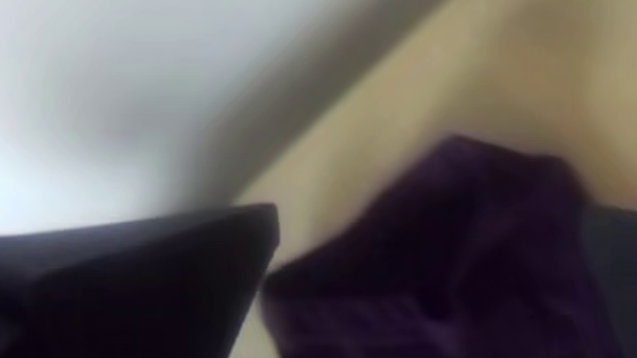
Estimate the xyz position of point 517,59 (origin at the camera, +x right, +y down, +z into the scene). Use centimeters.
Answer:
(9.0, -5.3, 20.8)

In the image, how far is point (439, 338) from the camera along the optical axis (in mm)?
194

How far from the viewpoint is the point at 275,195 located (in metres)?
0.323

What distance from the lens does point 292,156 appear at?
1.040ft

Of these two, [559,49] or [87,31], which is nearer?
[559,49]

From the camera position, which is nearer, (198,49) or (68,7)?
(68,7)

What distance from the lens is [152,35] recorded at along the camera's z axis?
45.2 centimetres

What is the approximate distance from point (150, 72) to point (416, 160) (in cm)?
35.2

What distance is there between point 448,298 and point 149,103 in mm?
439

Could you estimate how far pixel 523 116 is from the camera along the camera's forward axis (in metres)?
0.202

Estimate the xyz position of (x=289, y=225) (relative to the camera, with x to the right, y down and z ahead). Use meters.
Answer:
(-0.018, 0.029, 0.307)

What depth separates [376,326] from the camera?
0.215 meters

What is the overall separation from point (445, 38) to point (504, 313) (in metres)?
0.141

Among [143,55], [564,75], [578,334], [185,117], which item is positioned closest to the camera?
[578,334]

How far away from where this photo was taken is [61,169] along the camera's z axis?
1.955 feet

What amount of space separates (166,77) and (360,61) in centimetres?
21.9

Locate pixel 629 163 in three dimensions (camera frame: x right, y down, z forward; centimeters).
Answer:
(11.8, -0.2, 16.4)

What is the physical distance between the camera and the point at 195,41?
0.472 metres

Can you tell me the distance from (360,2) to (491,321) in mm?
380

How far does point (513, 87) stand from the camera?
0.208 m

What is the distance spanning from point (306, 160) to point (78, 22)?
280 millimetres

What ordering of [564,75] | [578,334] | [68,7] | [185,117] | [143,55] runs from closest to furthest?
1. [578,334]
2. [564,75]
3. [68,7]
4. [143,55]
5. [185,117]

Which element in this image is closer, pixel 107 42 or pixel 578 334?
pixel 578 334
